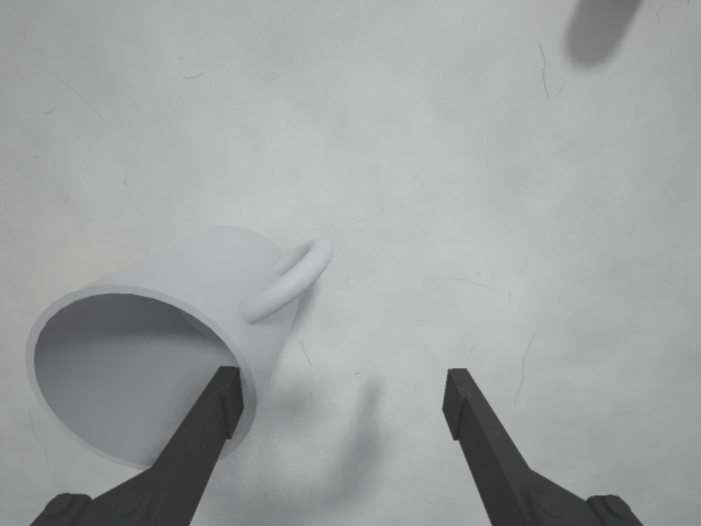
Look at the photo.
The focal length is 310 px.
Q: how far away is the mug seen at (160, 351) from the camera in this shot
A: ~170 mm
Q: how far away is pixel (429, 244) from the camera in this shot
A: ~184 mm
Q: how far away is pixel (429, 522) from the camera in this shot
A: ~263 mm
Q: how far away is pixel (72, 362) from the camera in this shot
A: ~125 mm
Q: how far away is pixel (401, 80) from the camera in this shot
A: ~157 mm
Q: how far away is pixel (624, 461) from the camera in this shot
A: ~237 mm
